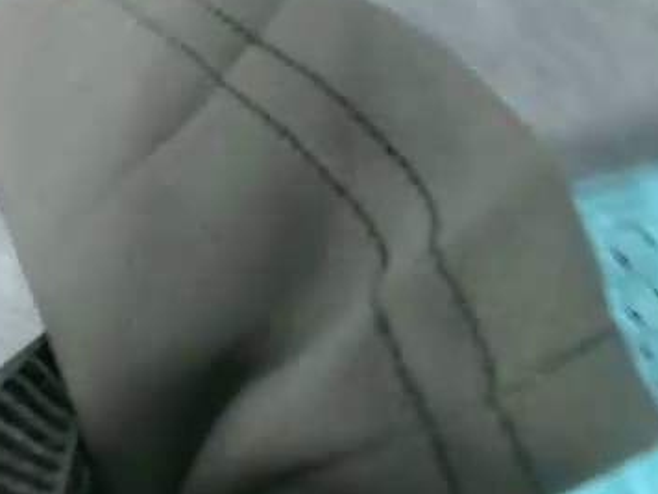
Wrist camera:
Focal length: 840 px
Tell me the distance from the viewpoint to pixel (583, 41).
The range from the camera to pixel (583, 41) is 11.5 inches.
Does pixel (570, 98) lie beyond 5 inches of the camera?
Yes.
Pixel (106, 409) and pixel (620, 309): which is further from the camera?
Depth comparison of pixel (106, 409) and pixel (620, 309): the farther is pixel (620, 309).
